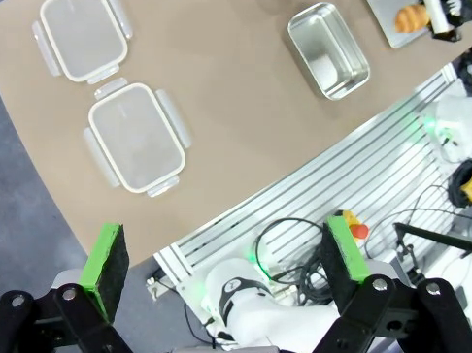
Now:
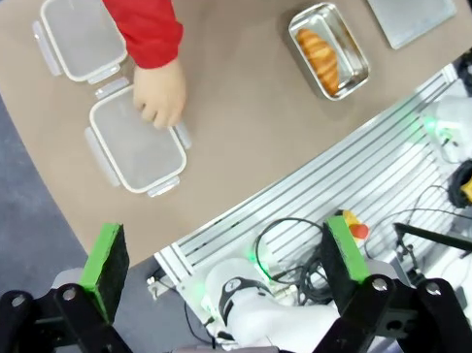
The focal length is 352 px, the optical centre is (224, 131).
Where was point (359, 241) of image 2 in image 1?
[359, 242]
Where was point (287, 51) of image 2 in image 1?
[287, 52]
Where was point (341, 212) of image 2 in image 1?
[341, 212]
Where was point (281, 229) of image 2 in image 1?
[281, 229]
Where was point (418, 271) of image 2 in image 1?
[418, 270]
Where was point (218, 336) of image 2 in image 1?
[217, 336]
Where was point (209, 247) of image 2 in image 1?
[209, 248]
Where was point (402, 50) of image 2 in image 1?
[401, 50]
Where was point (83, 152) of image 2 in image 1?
[82, 153]
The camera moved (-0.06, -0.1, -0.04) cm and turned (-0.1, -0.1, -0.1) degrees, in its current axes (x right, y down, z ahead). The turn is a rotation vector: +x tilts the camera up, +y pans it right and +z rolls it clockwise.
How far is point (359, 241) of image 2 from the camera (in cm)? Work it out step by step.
Match in image 1: (359, 242)
Lens distortion: too large to triangulate
Estimated depth ~ 88.8 cm
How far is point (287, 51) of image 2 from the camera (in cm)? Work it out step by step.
Match in image 1: (287, 52)
Lens distortion: small
With the camera's turn undone = (287, 52) rotated by (0.1, 0.1, 0.1) degrees = (288, 51)
Parallax in x = 288 - 287 = 1 px, too small to triangulate
Estimated depth ~ 70.7 cm
